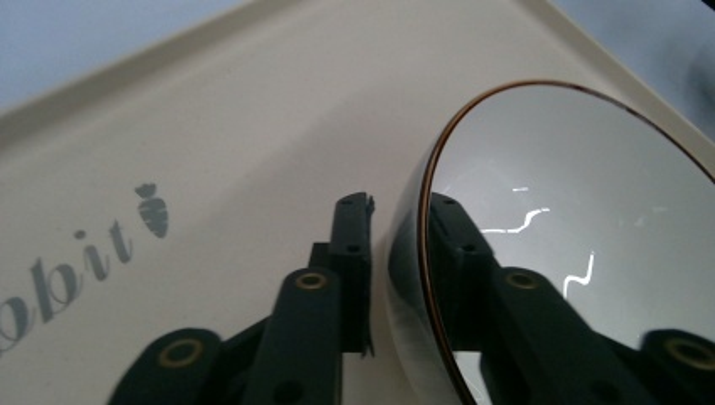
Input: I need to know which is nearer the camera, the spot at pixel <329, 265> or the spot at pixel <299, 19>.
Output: The spot at pixel <329, 265>.
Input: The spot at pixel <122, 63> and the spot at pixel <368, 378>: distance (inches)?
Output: About 6 in.
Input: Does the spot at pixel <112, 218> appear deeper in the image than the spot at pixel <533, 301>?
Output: Yes.
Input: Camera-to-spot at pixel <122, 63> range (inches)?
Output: About 5 in.
